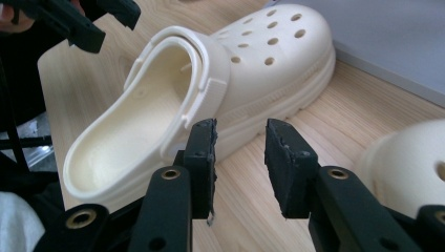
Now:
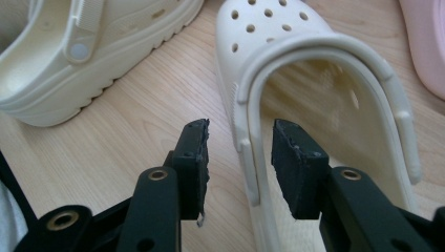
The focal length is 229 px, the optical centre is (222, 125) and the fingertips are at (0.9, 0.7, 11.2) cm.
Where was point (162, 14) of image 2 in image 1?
[280, 98]
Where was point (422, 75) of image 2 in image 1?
out of view
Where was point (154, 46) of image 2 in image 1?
[259, 132]
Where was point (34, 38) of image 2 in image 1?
[124, 109]
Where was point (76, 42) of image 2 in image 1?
[177, 142]
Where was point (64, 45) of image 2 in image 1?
[163, 145]
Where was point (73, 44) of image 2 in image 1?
[174, 144]
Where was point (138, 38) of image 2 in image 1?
[247, 125]
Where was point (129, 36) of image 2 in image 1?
[236, 125]
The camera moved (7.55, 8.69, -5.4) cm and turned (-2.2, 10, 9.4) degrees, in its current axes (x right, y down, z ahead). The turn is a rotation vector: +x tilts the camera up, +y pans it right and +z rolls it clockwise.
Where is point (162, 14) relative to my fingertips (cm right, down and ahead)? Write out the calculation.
In image 1: (280, 98)
Lens distortion: small
With the camera's turn undone = (280, 98) rotated by (2.2, -10, -9.4) degrees = (234, 84)
Disparity in x = 234 - 162 = 72 px
Pixels from centre = 234 - 222 = 12 px
Depth = (focal length * move right - pixels from centre * move ahead) / disparity = (229 * 7.55 - 12 * (-5.4)) / 72 = (1728.95 - (-64.8)) / 72 = 1793.75 / 72 = 24.9 cm
Right of the camera: about -6.6 cm
Down from the camera: about -12.2 cm
From the fingertips = (right, down, depth) - fingertips = (-6.6, -12.2, 24.9) - (0.9, 0.7, 11.2) = (-7.5, -12.9, 13.7) cm
Between the fingers? no
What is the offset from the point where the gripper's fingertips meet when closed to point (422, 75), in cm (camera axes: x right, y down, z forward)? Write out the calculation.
In image 1: out of view, so can't triangulate
Depth: about 18.9 cm
Right of the camera: about 16.7 cm
Down from the camera: about -4.2 cm
From the fingertips = (right, down, depth) - fingertips = (16.7, -4.2, 18.9) - (0.9, 0.7, 11.2) = (15.8, -4.9, 7.7) cm
Between the fingers? no
